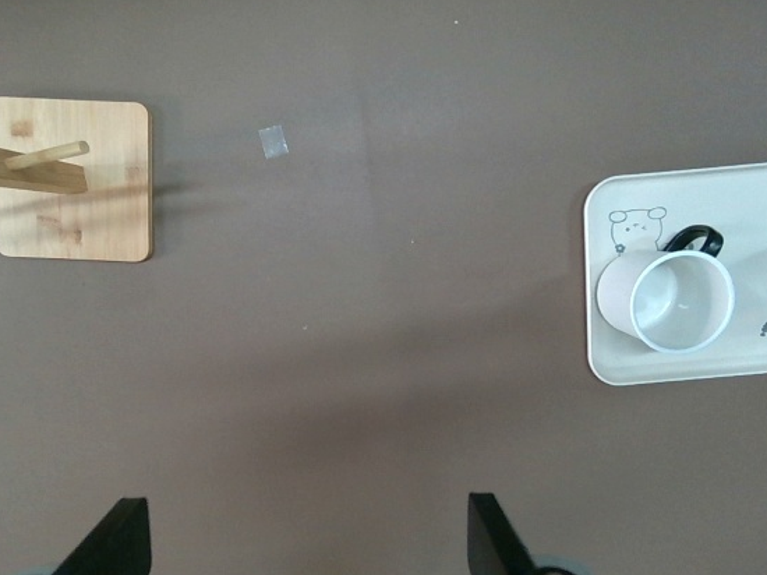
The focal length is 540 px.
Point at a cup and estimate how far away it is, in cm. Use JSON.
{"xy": [668, 297], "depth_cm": 56.9}
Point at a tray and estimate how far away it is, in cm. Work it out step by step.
Position in the image: (635, 212)
Edge pixels: (684, 171), (691, 378)
Span in pixels = sqrt((691 - 684)**2 + (378 - 171)**2) = 207 px
Real span ~ 22.1 cm
Depth = focal length * real span / span in pixels = 540 * 22.1 / 207 = 57.7 cm
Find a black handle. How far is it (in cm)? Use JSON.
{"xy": [684, 237], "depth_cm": 54.7}
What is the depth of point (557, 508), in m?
0.602
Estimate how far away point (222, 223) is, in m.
0.563
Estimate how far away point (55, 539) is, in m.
0.613
